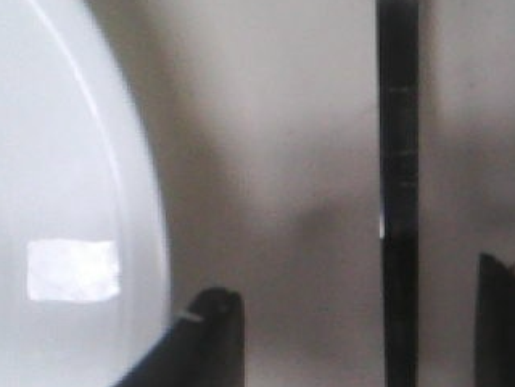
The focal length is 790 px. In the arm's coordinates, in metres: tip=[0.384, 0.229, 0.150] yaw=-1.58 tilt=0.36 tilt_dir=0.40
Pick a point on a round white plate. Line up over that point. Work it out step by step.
Round white plate: at (5, 270)
Spot straight below the gripper: (390, 297)
Error right in the picture ≈ -0.070 m
Error up in the picture ≈ 0.007 m
Picture right, in the arm's axes = (cos(yaw), sin(yaw)) = (cos(-1.58), sin(-1.58)) = (-0.009, -1.000)
Picture up, in the arm's axes = (-sin(yaw), cos(yaw)) = (1.000, -0.009)
Move = error right · picture right + error up · picture up = -0.070 · (-0.009, -1.000) + 0.007 · (1.000, -0.009) = (0.008, 0.070) m
New position = tip + move = (0.384, 0.229) + (0.008, 0.070) = (0.392, 0.299) m
Length of the move = √(0.008² + 0.070²) = 0.070 m
Lined up before moving (within 0.02 m)? 0.070 ≥ 0.02, so no
